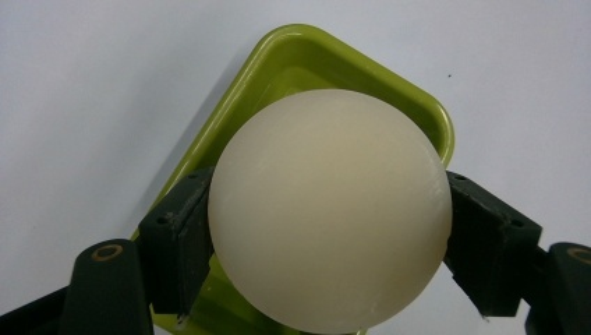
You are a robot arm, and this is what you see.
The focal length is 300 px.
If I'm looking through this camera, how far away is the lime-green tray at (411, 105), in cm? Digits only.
12.9
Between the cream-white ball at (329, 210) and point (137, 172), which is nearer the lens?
cream-white ball at (329, 210)
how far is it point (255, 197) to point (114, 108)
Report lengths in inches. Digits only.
4.5
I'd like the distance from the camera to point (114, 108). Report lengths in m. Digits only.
0.147
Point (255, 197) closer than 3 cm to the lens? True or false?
False
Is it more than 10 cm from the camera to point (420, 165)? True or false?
False
